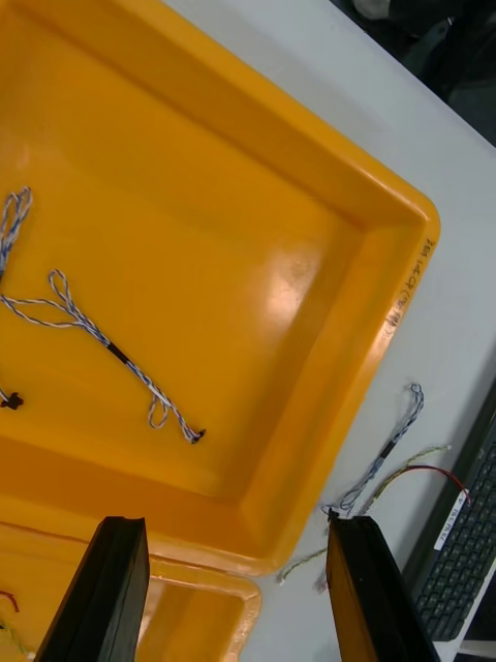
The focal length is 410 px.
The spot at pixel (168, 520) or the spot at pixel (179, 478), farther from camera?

The spot at pixel (179, 478)

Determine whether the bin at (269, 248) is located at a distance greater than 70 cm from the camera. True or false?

False

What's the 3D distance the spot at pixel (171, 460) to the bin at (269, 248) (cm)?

19.0 cm

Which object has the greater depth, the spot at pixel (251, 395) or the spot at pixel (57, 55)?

The spot at pixel (251, 395)

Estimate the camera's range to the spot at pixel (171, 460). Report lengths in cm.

33.1 cm

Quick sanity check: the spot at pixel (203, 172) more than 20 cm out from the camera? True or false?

True

